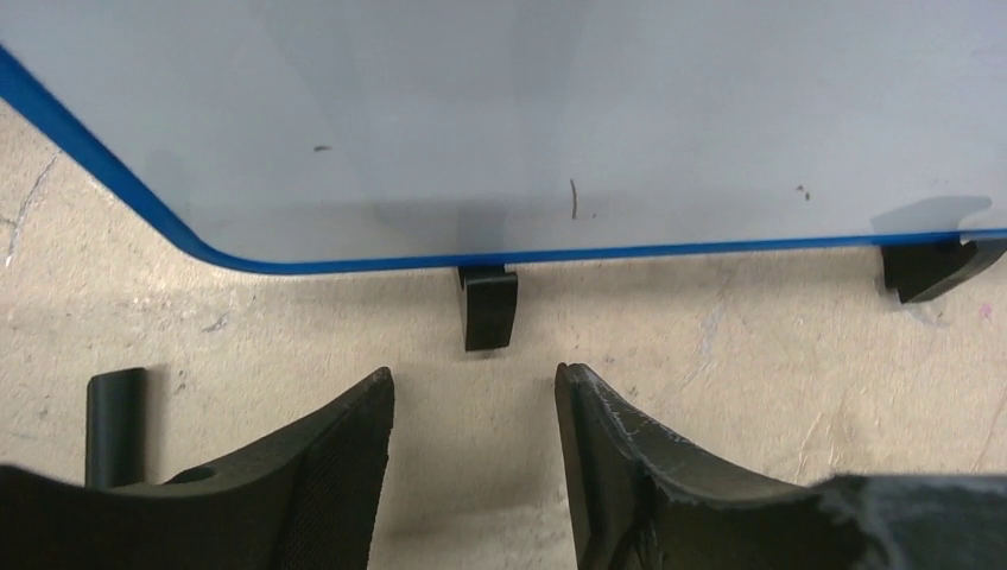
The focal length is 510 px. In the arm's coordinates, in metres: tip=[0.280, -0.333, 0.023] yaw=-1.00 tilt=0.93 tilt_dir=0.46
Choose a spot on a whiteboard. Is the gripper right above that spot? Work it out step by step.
Whiteboard: pixel (347, 133)
Spot straight below the gripper: (480, 370)
Error right in the image ~ -0.031 m
Error up in the image ~ 0.045 m
Image right, in the arm's axes = (cos(yaw), sin(yaw)) = (cos(-1.00), sin(-1.00)) = (0.540, -0.841)
Image up, in the arm's axes = (-sin(yaw), cos(yaw)) = (0.841, 0.540)
Move = error right * image right + error up * image up = -0.031 * (0.540, -0.841) + 0.045 * (0.841, 0.540) = (0.021, 0.050) m
New position = tip + move = (0.280, -0.333) + (0.021, 0.050) = (0.301, -0.283) m
Distance to move = sqrt(0.021**2 + 0.050**2) = 0.054 m
Lined up (within 0.02 m)? 0.054 >= 0.02, so no
